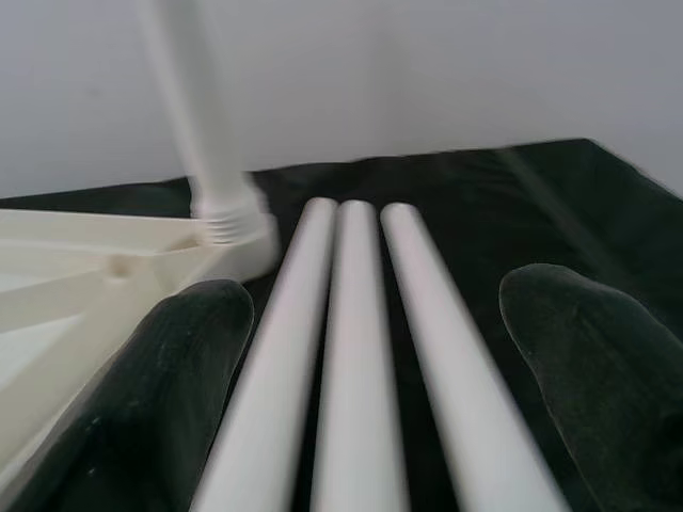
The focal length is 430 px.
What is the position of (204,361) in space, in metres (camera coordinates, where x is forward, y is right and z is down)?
(0.071, -0.023, 0.018)

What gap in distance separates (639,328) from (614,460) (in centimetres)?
2.0

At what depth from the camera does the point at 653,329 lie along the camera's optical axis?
6.6cm

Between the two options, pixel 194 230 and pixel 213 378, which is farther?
pixel 194 230

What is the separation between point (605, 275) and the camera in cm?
27.9

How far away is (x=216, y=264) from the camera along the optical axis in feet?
0.91

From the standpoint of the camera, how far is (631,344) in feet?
0.21

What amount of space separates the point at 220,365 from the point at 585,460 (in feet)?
0.21

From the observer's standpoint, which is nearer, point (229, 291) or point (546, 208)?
point (229, 291)

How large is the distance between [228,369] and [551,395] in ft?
0.21

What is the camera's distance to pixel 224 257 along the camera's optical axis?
0.28 m

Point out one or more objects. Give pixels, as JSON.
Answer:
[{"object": "upright leg", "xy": [204, 128]}, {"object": "loose legs", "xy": [352, 353]}]

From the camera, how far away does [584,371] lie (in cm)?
7.0

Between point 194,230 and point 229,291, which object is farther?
point 194,230

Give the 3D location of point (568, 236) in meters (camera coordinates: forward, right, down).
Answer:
(0.325, 0.171, -0.011)

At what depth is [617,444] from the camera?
0.06m

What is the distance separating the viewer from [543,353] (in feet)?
0.27
